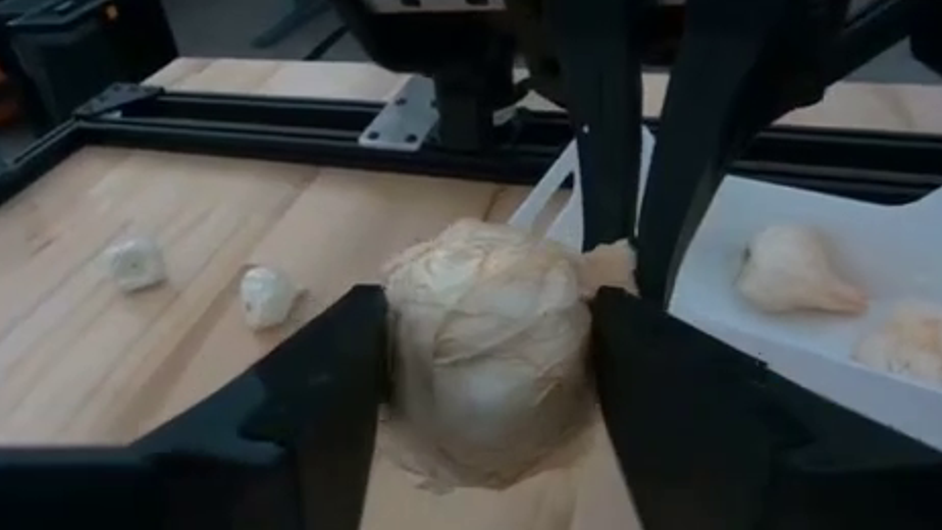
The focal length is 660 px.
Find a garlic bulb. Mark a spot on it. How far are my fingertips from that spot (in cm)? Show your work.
Where the fingertips would meet: pixel (498, 321), depth ≈ 11.0 cm
Garlic bulb: pixel (788, 282), depth ≈ 32.3 cm
Forward = object depth − fingertip depth = 32.3 − 11.0 = 21.3 cm
Right of the fingertips ≈ 16.2 cm
Down from the fingertips ≈ 1.9 cm
Distance = √(forward² + right² + down²) = √(21.3² + 16.2² + 1.9²) = 26.8 cm
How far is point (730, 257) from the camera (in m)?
0.349
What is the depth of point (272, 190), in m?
0.491
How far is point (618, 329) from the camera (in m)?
0.091
